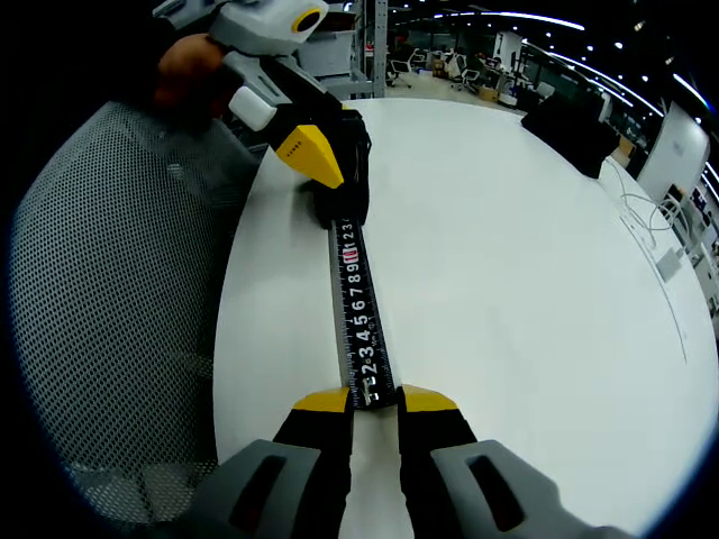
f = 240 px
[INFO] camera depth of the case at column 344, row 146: 155 mm
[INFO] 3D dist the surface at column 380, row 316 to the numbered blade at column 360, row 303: 18 mm
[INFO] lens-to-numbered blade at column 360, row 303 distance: 146 mm
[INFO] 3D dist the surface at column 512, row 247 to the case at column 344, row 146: 166 mm
